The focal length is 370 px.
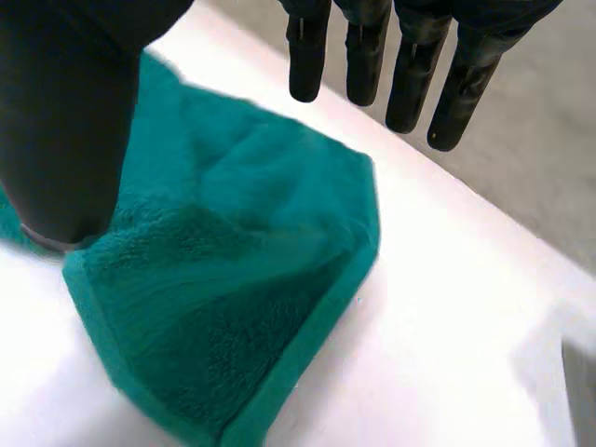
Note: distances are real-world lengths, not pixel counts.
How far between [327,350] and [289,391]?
1.49 inches

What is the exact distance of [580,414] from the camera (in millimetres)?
265

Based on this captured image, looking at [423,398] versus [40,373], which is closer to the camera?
[40,373]

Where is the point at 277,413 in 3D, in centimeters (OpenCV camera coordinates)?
(-0.8, 9.1, 17.2)

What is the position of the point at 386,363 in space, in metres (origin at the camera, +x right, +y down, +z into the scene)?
(0.056, 0.087, 0.223)

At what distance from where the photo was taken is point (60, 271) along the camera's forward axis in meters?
0.179

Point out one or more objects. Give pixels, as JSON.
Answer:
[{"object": "towel", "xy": [234, 278]}]

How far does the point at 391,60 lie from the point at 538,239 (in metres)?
0.379

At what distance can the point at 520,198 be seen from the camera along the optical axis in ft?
1.904

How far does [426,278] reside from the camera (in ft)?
1.042

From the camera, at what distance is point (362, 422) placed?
186mm

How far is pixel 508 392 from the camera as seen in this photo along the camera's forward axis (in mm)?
251

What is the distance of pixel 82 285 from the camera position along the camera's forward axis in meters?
0.172

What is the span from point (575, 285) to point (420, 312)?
1.124 ft

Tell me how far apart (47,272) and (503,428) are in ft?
0.895

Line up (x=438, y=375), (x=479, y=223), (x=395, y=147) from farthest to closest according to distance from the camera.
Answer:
(x=395, y=147) > (x=479, y=223) > (x=438, y=375)

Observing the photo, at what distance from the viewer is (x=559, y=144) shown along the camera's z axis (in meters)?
0.534

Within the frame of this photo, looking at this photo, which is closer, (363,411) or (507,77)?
(363,411)
